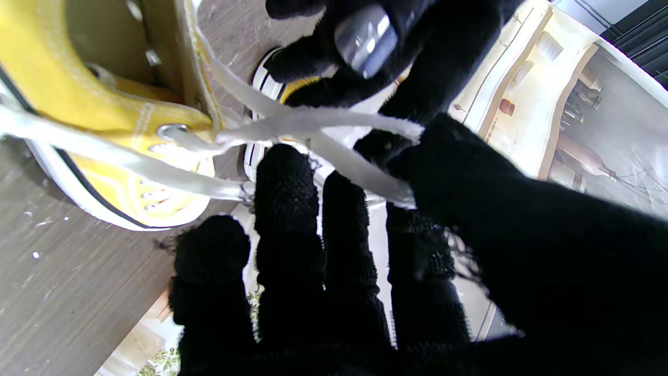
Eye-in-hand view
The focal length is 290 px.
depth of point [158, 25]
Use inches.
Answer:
4.8
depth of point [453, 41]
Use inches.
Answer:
4.3
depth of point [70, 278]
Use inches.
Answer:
9.2
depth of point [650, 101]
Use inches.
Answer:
28.6
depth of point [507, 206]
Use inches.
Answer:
2.3
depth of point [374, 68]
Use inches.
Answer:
5.0
